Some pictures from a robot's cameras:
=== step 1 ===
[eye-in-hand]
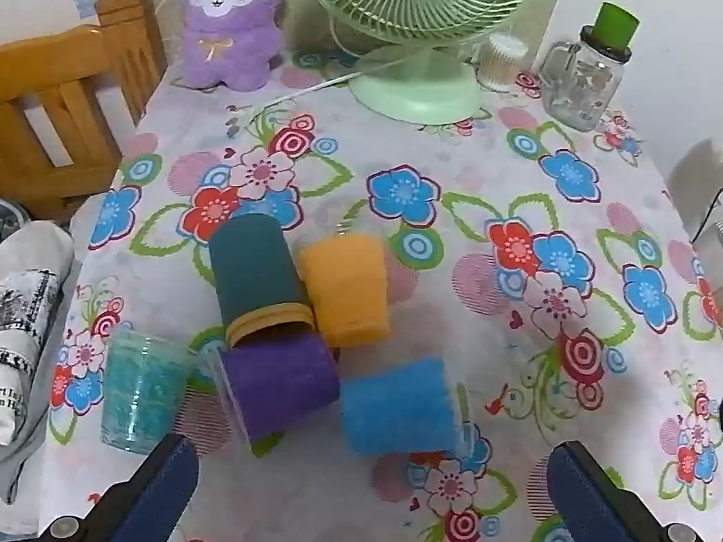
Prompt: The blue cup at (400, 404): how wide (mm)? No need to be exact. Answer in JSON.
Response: {"value_mm": 76}

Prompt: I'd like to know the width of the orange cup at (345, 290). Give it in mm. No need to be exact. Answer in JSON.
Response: {"value_mm": 60}

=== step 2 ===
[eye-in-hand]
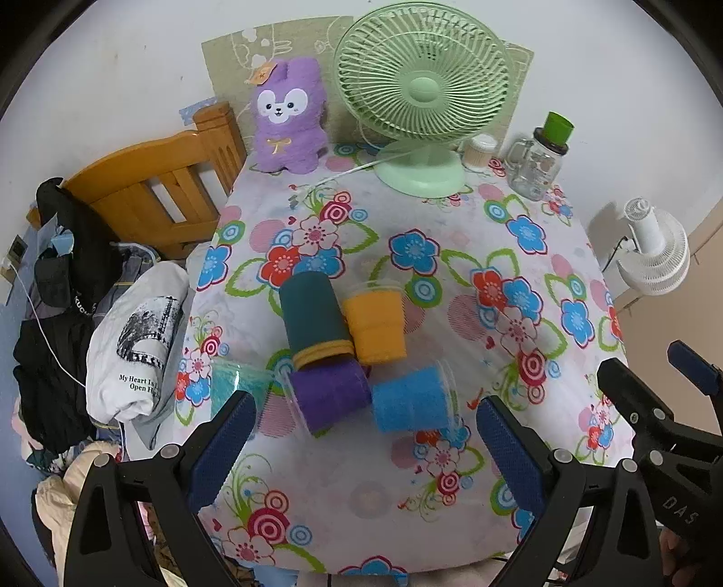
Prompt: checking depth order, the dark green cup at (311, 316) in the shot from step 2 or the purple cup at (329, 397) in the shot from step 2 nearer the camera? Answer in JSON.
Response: {"value": "purple cup"}

